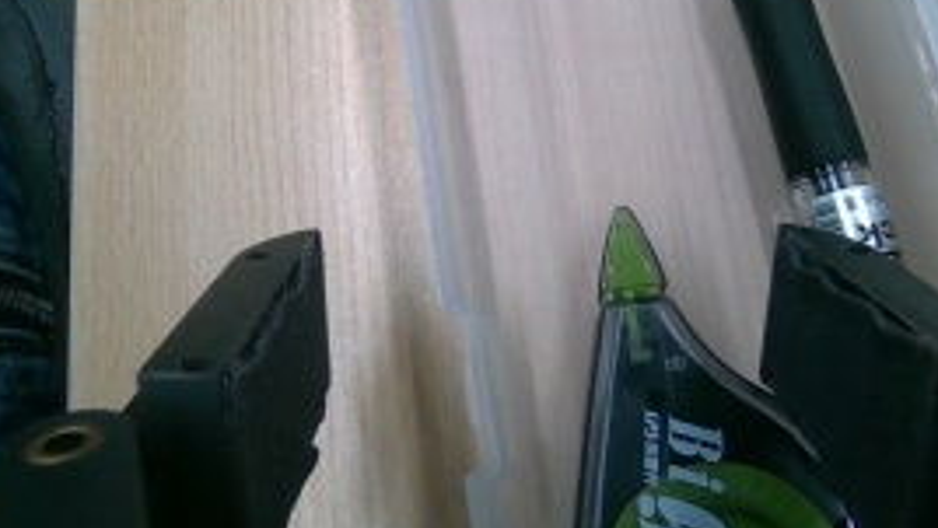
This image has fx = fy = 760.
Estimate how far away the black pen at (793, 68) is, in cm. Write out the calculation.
Physical size: about 1.0 cm
Opposite edges: (762, 80), (828, 56)
Apparent size = sqrt((828 - 762)^2 + (80 - 56)^2) = 70 px
Distance = focal length * physical size / apparent size = 760 * 1.0 / 70 = 10.9 cm
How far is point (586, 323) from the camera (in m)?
0.118
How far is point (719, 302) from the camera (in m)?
0.116
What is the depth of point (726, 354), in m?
0.114
